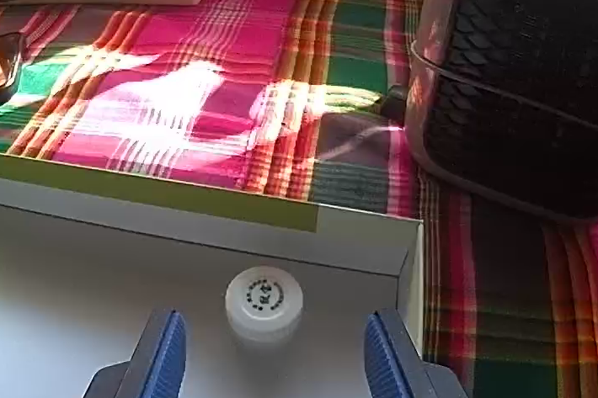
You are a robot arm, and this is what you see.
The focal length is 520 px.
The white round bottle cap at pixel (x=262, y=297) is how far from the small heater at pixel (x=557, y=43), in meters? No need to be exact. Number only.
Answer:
0.14
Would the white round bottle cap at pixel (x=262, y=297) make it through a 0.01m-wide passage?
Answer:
nope
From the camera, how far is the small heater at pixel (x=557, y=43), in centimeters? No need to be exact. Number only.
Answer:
17
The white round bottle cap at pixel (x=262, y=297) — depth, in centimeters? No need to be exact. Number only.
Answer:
18
